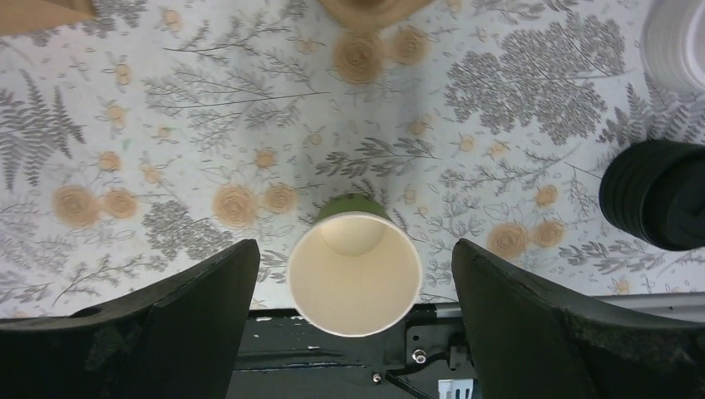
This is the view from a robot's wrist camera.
(1) Robot, how far are your fingertips from the cup at (x=353, y=278)? (Unit: centimeters) Just the number.
Solution: 16.1
